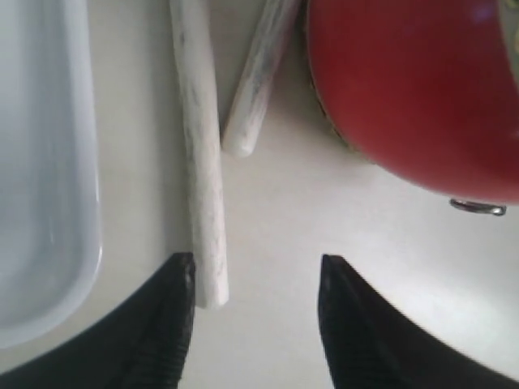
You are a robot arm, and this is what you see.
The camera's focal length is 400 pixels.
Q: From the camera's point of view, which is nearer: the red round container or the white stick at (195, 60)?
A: red round container
